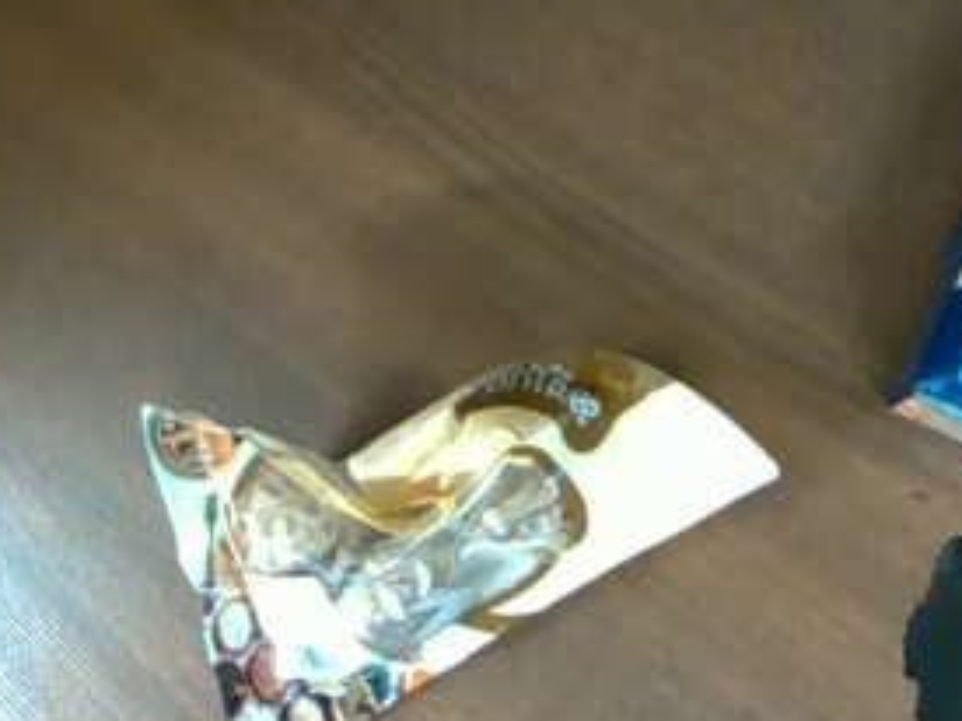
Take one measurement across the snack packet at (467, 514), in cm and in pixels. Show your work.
True size: about 19.7 cm
Edge pixels: (200, 594), (743, 432)
Size in pixels = sqrt((743 - 200)^2 + (594 - 432)^2) = 567 px
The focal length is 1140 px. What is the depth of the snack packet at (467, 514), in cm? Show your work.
Depth = focal length * true size / size in pixels = 1140 * 19.7 / 567 = 39.6 cm
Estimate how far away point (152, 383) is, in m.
0.48
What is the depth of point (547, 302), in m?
0.45
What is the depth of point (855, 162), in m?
0.44
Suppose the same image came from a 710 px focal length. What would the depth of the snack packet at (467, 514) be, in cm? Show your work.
Depth = focal length * true size / size in pixels = 710 * 19.7 / 567 = 24.7 cm
